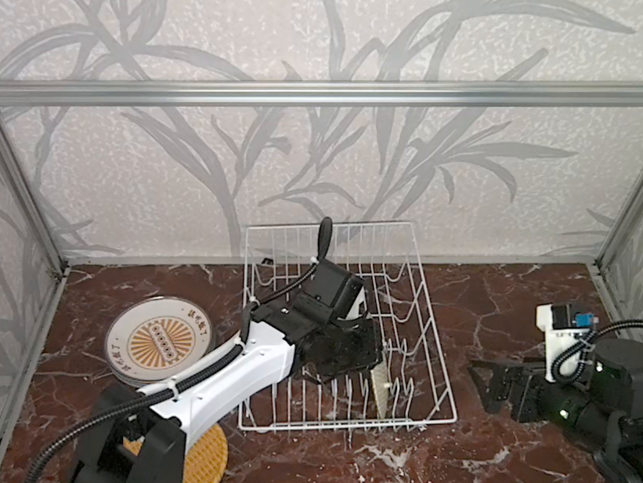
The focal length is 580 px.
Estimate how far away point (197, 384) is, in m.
0.552
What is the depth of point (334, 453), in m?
0.959
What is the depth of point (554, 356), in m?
0.666
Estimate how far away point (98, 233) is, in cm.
122.0
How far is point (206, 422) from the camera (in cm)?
55.5
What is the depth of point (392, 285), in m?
1.194
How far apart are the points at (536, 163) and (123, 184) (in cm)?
79.9
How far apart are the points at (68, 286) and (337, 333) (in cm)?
69.2
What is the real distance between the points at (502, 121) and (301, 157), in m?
0.368
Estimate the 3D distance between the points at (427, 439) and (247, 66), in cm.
69.0
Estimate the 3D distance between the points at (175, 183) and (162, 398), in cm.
70.8
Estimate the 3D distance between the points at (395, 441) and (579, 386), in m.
0.378
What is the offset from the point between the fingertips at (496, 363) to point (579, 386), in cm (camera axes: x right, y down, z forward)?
5.6, 1.6, -11.8
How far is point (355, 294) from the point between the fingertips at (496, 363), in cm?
21.7
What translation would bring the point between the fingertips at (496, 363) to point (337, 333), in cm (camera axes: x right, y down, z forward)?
-21.5, -4.0, -1.0
